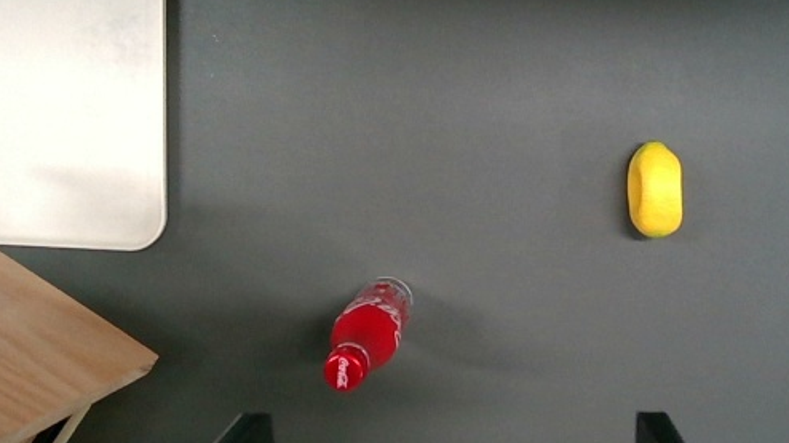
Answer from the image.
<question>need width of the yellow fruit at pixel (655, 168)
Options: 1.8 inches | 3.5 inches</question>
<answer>1.8 inches</answer>
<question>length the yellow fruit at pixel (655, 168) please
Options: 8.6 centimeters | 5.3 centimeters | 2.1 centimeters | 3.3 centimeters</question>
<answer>8.6 centimeters</answer>
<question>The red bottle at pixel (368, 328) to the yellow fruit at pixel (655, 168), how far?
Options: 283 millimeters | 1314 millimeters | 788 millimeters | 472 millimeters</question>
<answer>283 millimeters</answer>
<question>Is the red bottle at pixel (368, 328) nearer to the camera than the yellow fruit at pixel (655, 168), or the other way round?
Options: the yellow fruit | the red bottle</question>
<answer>the red bottle</answer>
